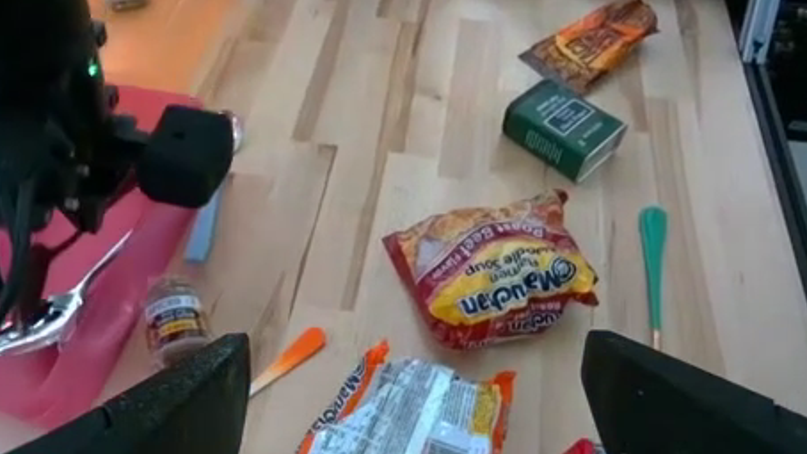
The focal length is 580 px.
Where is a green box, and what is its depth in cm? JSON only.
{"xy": [560, 127], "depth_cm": 46.2}
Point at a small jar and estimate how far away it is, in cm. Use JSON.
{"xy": [176, 328], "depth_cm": 36.1}
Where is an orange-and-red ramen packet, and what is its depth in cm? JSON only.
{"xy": [580, 54], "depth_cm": 54.1}
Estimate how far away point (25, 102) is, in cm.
27.7
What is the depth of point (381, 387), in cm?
34.1
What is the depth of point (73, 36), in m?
0.275
